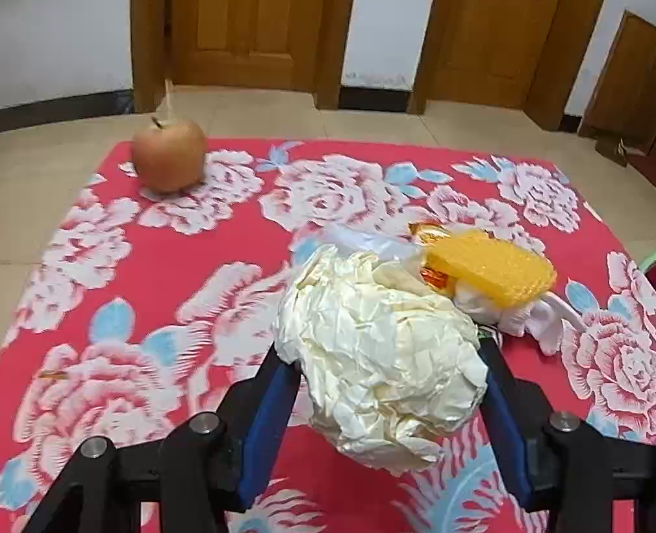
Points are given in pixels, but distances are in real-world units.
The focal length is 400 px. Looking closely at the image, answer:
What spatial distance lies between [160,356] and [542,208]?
1.248 feet

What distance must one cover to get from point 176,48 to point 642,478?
224.3 centimetres

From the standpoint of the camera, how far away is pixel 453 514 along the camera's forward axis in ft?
0.550

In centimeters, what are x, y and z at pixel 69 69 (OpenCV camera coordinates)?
(-126.4, -87.5, 142.0)

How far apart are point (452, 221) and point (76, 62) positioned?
6.244 feet

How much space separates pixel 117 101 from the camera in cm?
159.4

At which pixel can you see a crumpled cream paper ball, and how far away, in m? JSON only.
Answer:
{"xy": [379, 353], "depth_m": 0.098}

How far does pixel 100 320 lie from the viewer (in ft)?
0.773

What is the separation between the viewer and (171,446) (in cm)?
7.3

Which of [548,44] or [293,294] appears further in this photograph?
[548,44]

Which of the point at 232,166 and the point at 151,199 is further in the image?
the point at 232,166

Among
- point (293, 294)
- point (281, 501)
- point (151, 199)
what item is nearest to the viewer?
point (293, 294)

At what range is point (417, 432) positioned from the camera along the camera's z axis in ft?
0.318

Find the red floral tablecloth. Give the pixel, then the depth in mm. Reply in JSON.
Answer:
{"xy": [136, 268], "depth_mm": 272}

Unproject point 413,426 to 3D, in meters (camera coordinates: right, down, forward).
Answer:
(0.021, 0.041, 0.096)

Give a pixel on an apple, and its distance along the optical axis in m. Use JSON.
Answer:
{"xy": [168, 155], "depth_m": 0.305}

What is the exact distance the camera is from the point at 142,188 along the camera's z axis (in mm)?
343

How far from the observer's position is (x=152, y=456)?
0.246 ft

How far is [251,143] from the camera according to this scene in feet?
1.360

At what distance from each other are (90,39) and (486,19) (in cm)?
199.2
